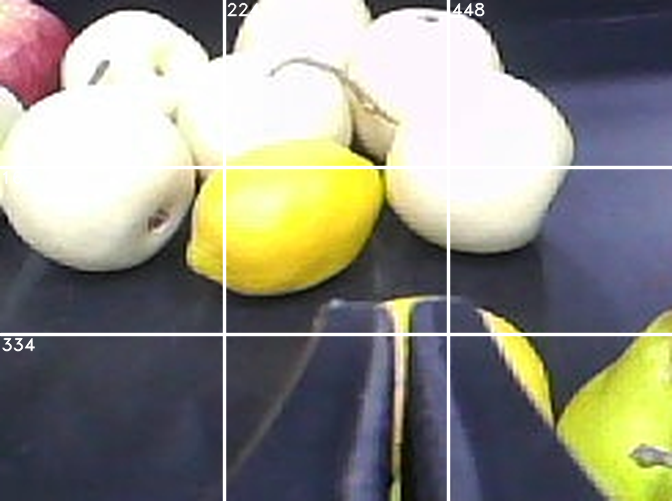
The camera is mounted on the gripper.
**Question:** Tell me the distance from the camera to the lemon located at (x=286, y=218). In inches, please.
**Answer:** ~22.7 inches

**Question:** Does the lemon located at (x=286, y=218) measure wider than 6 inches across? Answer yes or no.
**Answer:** no

